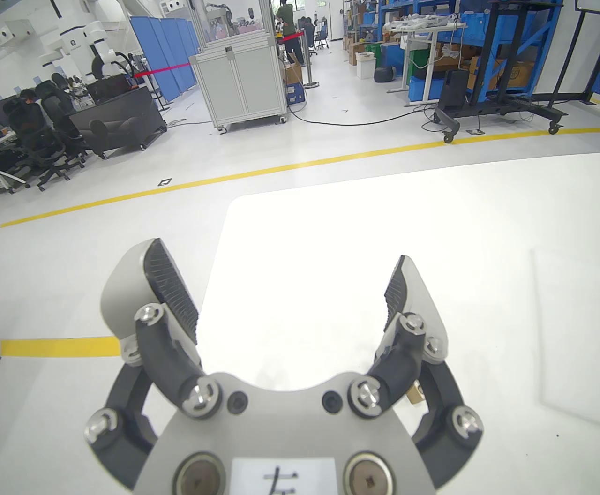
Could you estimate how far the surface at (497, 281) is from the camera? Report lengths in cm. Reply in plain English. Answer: The surface at (497, 281) is at a depth of 26.3 centimeters.
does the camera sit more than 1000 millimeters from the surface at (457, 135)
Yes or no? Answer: yes
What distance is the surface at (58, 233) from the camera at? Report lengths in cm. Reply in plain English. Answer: From the lens, the surface at (58, 233) is about 211.5 centimeters away.
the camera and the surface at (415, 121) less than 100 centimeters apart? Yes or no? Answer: no
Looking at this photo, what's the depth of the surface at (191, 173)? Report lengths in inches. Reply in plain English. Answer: The surface at (191, 173) has a depth from the camera of 95.1 inches.
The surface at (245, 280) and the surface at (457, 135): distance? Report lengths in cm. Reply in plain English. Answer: The distance of the surface at (245, 280) from the surface at (457, 135) is about 243.1 centimeters.
